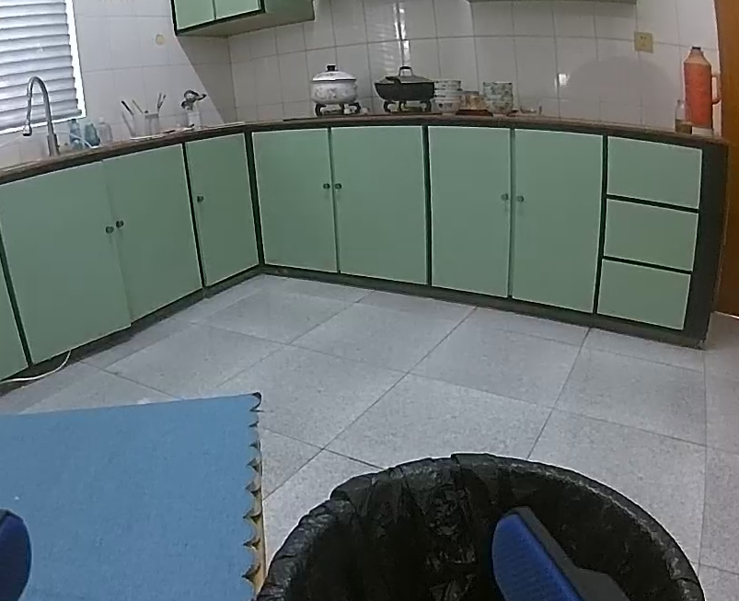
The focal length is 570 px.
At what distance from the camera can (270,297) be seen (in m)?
2.453

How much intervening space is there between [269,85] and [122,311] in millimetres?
1610

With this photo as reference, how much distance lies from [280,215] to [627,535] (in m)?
2.400

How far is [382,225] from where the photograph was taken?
2388 millimetres

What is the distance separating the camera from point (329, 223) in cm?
252.0

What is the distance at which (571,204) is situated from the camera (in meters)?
1.956

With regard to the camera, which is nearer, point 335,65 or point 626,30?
point 626,30

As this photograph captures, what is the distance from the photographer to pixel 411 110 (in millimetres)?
2386

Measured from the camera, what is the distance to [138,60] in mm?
2501

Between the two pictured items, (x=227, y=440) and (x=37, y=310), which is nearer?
(x=227, y=440)

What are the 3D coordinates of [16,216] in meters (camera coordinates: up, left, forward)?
(0.311, 1.157, 1.610)

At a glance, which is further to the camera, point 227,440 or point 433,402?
point 433,402

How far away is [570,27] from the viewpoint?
2.157 m

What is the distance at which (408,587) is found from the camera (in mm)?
493

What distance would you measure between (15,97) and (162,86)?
0.840m

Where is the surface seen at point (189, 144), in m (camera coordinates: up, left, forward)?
(0.678, 0.739, 2.253)

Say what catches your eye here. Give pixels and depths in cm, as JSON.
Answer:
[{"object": "blue cloth", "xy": [97, 586], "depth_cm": 36.4}, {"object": "black-lined trash bin", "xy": [456, 494], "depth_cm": 47.9}]

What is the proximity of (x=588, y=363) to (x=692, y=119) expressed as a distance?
0.991 m
